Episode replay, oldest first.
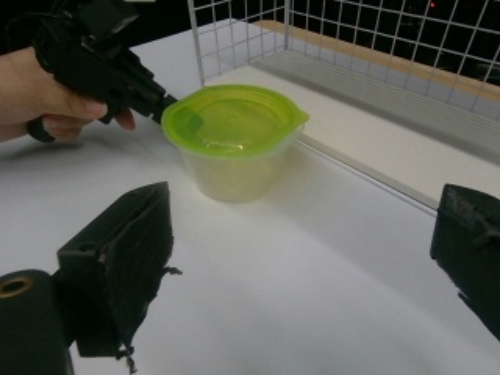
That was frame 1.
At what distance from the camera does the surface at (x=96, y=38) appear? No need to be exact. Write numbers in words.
Eleven inches.
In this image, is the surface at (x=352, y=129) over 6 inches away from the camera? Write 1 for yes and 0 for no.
1
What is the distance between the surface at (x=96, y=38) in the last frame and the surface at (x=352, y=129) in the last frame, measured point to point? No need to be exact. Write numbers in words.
Nine inches.
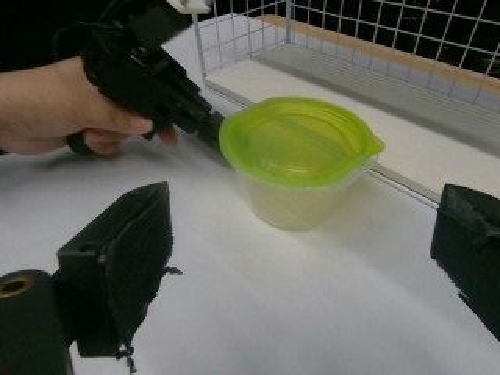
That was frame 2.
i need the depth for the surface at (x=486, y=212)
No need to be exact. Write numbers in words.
Three inches.
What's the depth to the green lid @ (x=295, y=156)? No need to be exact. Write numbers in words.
Nine inches.
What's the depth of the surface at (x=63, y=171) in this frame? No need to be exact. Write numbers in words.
Thirteen inches.
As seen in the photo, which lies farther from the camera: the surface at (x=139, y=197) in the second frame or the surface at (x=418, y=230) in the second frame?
The surface at (x=418, y=230) in the second frame.
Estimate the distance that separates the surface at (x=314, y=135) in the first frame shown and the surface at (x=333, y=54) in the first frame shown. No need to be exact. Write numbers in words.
Nine inches.
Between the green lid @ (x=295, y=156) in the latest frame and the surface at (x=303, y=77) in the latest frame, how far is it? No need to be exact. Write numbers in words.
Eight inches.
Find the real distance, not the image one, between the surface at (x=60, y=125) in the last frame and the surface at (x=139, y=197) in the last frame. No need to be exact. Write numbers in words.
Nine inches.
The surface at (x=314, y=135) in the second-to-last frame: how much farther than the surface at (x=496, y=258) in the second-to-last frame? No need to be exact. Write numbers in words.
Ten inches.
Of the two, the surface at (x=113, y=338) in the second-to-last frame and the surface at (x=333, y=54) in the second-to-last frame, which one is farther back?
The surface at (x=333, y=54) in the second-to-last frame.
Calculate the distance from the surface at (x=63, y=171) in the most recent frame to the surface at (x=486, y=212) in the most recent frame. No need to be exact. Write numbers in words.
Thirteen inches.
